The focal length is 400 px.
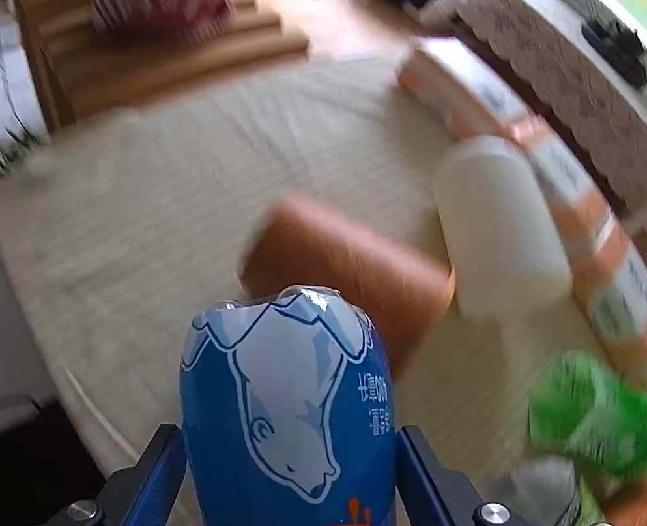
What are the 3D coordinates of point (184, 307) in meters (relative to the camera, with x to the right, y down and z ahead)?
(-0.072, 0.022, 0.200)

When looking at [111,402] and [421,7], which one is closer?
[111,402]

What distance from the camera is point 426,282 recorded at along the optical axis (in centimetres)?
16.6

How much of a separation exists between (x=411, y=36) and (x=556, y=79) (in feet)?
1.502

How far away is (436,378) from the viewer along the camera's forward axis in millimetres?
226

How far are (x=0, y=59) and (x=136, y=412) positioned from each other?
1.821m

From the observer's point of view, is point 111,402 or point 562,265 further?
point 562,265

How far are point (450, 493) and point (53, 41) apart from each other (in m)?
0.480

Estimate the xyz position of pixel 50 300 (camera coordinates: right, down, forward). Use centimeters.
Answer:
(-14.5, 1.5, 17.9)

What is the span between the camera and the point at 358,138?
0.295 meters

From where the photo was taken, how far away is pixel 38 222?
0.195 meters

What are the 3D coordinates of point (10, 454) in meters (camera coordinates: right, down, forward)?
(-0.288, 0.165, 0.255)

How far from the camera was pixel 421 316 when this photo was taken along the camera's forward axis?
15.9 centimetres

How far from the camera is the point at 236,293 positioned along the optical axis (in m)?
0.212

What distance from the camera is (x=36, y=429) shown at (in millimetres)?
280

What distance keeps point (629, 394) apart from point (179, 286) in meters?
0.292

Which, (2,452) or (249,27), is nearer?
(2,452)

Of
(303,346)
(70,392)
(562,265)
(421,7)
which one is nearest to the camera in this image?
(303,346)

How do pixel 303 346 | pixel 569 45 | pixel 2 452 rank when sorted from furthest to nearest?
pixel 569 45 → pixel 2 452 → pixel 303 346

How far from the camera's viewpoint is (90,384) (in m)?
0.167

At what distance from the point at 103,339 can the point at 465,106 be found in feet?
1.043

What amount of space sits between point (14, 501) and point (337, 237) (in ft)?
1.184

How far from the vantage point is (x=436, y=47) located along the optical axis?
1.070 feet
